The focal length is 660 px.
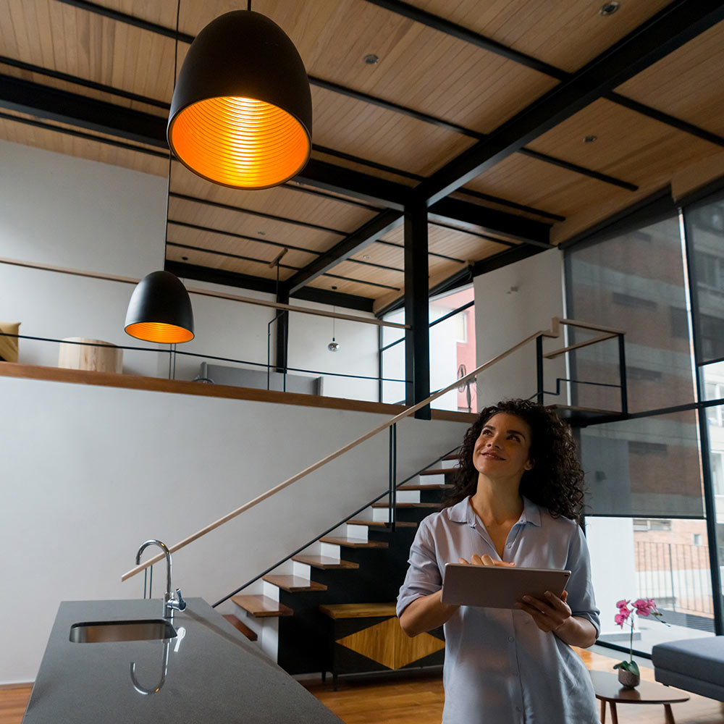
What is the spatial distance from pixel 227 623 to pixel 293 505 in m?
3.08

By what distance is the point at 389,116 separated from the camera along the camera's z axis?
209 inches

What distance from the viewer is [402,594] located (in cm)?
180

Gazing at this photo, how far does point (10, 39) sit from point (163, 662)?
176 inches

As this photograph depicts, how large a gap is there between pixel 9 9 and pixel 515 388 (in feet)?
19.2

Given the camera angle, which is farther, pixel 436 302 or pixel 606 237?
pixel 436 302

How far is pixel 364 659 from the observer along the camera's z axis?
480cm

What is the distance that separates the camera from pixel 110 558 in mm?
4992

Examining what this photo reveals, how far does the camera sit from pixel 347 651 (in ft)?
15.6

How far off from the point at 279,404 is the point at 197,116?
14.2 feet

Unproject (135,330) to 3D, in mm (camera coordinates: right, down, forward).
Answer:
(-1263, -176, 3686)

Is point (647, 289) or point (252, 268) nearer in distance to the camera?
point (647, 289)

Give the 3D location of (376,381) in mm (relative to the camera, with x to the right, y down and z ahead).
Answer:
(240, 322, 10680)

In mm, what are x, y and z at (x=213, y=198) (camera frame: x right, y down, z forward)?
(-1604, -1769, 7156)

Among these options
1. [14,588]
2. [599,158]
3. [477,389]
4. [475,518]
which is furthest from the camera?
[477,389]

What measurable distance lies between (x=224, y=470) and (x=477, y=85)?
3631 millimetres

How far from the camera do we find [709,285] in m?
5.72

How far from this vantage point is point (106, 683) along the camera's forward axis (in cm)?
174

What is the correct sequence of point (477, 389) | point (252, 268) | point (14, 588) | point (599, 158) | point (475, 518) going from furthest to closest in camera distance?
point (252, 268) → point (477, 389) → point (599, 158) → point (14, 588) → point (475, 518)

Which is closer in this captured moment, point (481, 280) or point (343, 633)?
point (343, 633)

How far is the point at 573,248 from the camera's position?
7.27 metres

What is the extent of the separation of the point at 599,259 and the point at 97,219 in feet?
16.5

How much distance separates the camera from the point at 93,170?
6.33 metres
